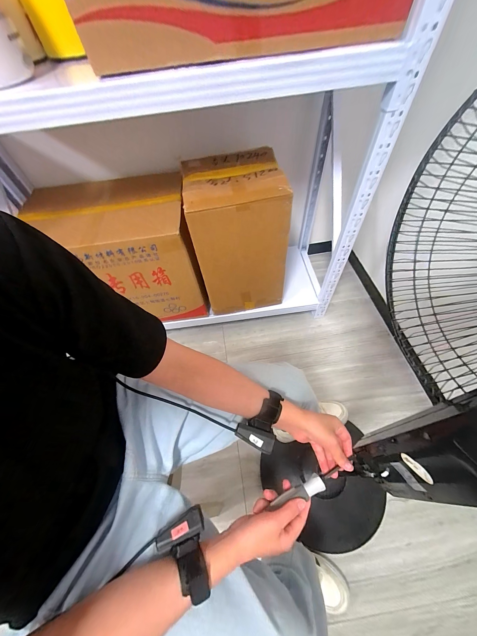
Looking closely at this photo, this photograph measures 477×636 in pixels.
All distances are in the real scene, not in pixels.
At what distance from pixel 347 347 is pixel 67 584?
1113 millimetres

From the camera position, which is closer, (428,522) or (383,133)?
(383,133)

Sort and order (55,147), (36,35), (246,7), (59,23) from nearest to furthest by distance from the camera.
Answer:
(246,7), (59,23), (36,35), (55,147)

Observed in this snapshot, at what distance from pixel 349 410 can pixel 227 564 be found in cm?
80.1

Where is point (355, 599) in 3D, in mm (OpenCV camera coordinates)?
(339, 816, 688)

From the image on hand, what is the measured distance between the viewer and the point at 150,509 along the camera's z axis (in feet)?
1.283

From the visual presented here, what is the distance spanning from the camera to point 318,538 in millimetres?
726

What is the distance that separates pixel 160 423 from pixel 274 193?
63.4cm

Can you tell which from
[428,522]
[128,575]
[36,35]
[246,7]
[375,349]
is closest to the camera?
[128,575]

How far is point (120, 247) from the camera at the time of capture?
73.0 cm

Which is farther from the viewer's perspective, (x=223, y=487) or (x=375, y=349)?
(x=375, y=349)

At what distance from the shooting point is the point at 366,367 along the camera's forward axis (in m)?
1.056

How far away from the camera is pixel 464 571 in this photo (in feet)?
2.328

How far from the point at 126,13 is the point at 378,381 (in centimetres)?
129.5

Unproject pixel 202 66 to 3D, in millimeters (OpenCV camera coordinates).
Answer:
(-68, -483, 455)

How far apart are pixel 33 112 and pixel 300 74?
544 millimetres

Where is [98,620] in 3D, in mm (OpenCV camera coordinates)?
(-161, 350, 274)

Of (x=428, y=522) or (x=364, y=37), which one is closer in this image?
(x=364, y=37)

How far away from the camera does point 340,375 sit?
1.048 m

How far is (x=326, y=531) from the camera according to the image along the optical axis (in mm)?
733

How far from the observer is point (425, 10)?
0.394m

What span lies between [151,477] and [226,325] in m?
0.864

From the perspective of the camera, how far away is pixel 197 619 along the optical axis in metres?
0.317
